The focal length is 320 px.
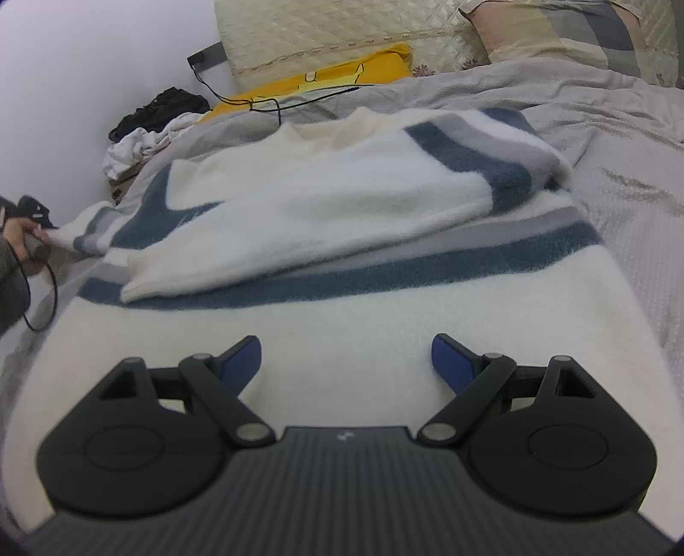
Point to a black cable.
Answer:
[274, 104]

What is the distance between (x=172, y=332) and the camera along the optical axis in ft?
0.68

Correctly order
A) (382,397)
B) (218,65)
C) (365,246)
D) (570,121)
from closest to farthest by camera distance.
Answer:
(382,397), (365,246), (570,121), (218,65)

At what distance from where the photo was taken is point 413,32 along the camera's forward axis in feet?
2.58

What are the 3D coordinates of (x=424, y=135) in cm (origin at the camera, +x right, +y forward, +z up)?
(7.7, 30.5, 13.6)

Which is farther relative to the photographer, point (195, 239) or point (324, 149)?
point (324, 149)

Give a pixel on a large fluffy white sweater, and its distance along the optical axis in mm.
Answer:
(342, 205), 243 mm

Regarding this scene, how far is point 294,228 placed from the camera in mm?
238

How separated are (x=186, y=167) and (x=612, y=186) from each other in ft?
1.90

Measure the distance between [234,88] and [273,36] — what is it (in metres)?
0.30

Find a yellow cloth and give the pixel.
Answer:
(324, 77)

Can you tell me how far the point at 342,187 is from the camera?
0.823 ft

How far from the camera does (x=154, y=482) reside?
0.04 metres

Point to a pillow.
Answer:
(568, 34)

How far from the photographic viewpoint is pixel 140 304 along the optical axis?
24.0 centimetres

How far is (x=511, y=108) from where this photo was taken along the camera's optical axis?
1.434ft

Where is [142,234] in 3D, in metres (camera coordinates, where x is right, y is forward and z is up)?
(-0.260, 0.335, 0.040)

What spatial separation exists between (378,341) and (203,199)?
0.32 meters

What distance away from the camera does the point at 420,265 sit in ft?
0.66

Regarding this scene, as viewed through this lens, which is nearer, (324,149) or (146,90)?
(324,149)

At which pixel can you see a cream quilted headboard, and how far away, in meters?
(342, 30), 0.810 meters

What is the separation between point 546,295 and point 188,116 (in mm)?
1141
